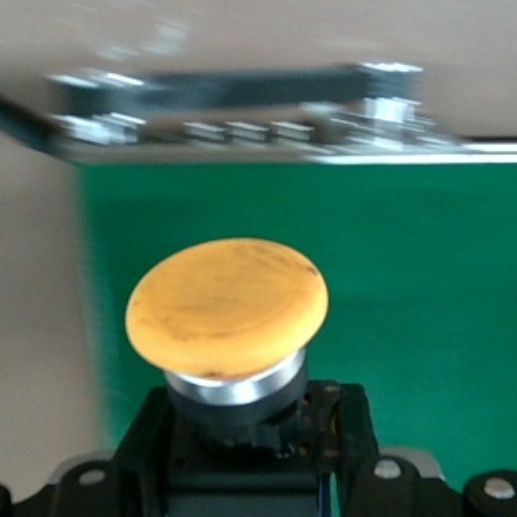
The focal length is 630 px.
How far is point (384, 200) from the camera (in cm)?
21.1
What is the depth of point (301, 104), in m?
0.22
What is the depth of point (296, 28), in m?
0.26
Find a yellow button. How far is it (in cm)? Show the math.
Position in the image: (228, 306)
Opposite edges: (127, 309), (325, 309)
Span in pixels = 325 − 127 = 198 px
Real span ≈ 3.8 cm
Distance from the camera = focal length × real span ÷ span in pixels = 630 × 3.8 ÷ 198 = 12.1 cm
